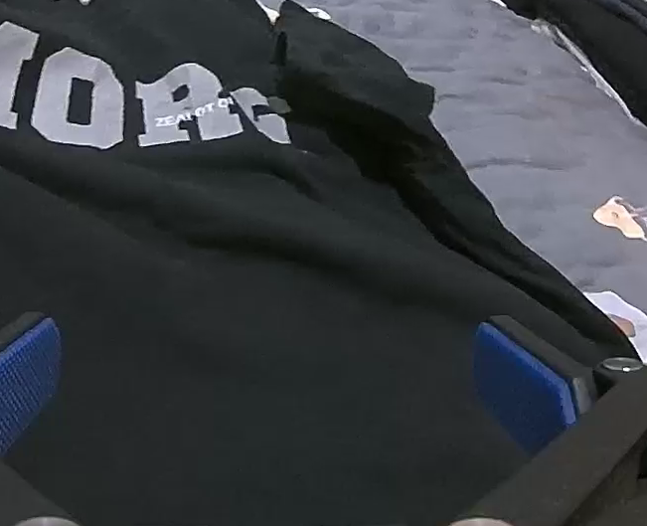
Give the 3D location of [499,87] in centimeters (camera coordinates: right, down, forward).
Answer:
(17.3, -16.6, 69.7)

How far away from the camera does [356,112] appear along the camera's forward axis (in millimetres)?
449

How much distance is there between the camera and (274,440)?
11.28 inches

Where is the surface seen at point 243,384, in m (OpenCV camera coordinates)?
(-0.032, 0.050, 0.300)

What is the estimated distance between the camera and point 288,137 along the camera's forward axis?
45.3 centimetres

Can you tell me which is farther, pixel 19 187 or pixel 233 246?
pixel 233 246

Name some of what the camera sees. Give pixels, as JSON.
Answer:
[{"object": "black T-shirt", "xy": [87, 184]}]

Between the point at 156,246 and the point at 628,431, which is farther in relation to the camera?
the point at 156,246

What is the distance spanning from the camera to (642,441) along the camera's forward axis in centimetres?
8.2

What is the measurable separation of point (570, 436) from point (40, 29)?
1.421 ft

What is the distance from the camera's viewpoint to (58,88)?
1.352ft

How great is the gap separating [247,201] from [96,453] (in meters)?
0.167

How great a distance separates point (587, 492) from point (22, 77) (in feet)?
1.353

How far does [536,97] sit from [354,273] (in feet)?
1.414

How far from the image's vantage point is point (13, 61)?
1.331 ft

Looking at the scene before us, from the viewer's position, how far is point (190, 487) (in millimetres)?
256

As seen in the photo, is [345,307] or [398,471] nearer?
[398,471]

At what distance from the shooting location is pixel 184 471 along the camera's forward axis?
0.853 ft
